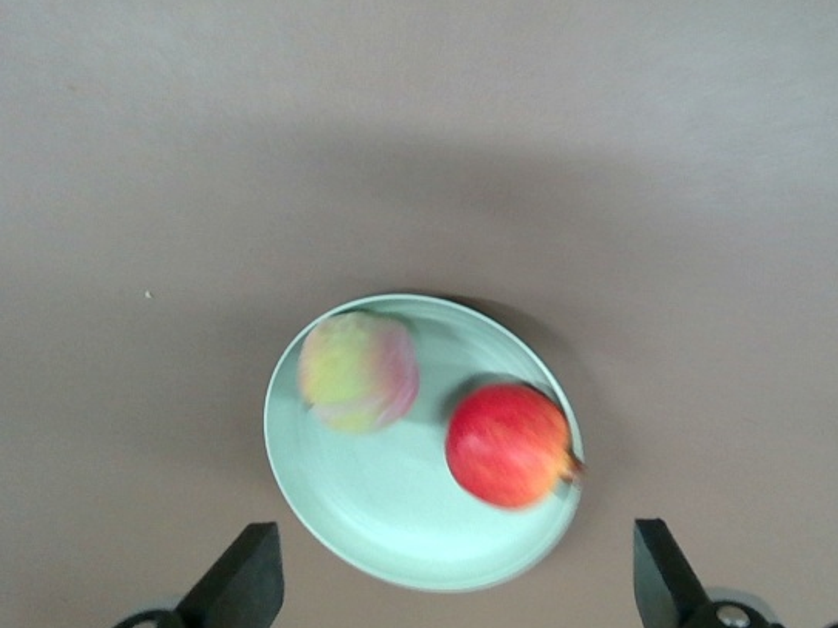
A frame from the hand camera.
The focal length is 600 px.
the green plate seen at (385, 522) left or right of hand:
Left
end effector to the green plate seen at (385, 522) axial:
0.280 meters
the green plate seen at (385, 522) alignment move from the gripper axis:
Left by 0.073 meters, then down by 0.133 meters
